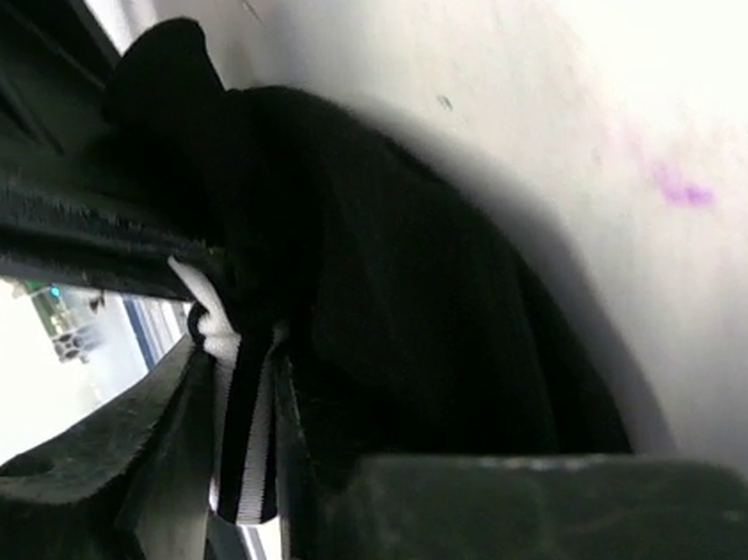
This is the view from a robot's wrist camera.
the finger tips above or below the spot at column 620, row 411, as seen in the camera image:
above
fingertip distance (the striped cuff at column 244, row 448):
1.0 inches
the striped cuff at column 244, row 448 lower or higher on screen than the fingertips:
lower
